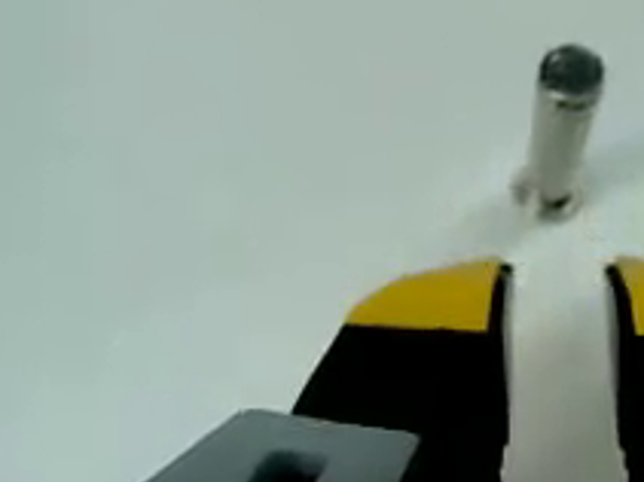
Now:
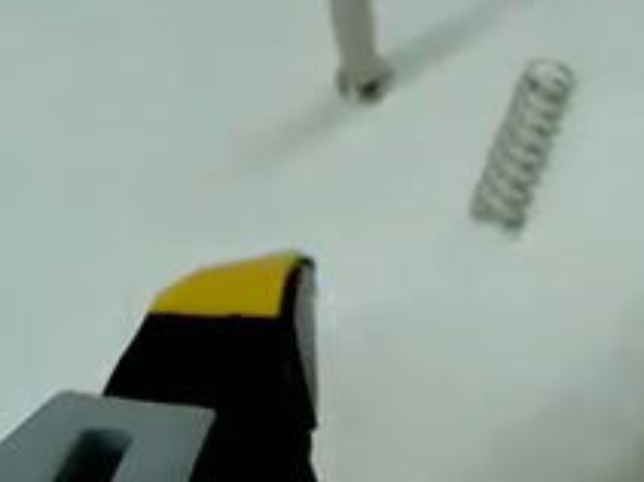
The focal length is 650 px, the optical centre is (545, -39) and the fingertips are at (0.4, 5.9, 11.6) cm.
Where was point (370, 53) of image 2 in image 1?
[569, 171]
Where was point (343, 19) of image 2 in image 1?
[543, 141]
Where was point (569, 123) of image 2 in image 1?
out of view
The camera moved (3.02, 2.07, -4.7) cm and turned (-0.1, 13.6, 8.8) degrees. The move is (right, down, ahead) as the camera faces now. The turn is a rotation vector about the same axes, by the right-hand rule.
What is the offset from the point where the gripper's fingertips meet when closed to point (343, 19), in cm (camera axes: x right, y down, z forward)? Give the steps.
Match in image 1: (543, 141)
Lens distortion: small
With the camera's turn undone = (543, 141) rotated by (0.1, -13.6, -8.8) degrees = (415, 154)
Shift in y = 154 - 19 = 135 px
Pixels from centre = 154 - (-39) = 193 px
Depth = (focal length * move down - pixels from centre * move ahead) / shift = (650 * 2.07 - 193 * (-4.7)) / 135 = (1345.5 - (-907.1)) / 135 = 2252.6 / 135 = 16.7 cm
Right of the camera ~ -5.4 cm
Down from the camera ~ 1.6 cm
Offset = (right, down, depth) - fingertips = (-5.4, 1.6, 16.7) - (0.4, 5.9, 11.6) = (-5.8, -4.3, 5.1) cm
Between the fingers? no
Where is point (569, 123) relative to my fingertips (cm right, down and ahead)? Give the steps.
Match in image 1: out of view, so can't triangulate
Depth by eye ~ 19.7 cm
Right of the camera = (x - centre x) * depth / focal length = (569 - 545) * 19.7 / 650 = 0.7 cm
Down from the camera = (y - centre y) * depth / focal length = (123 - (-39)) * 19.7 / 650 = 4.9 cm
Offset = (right, down, depth) - fingertips = (0.7, 4.9, 19.7) - (0.4, 5.9, 11.6) = (0.3, -1.0, 8.1) cm
Between the fingers? no
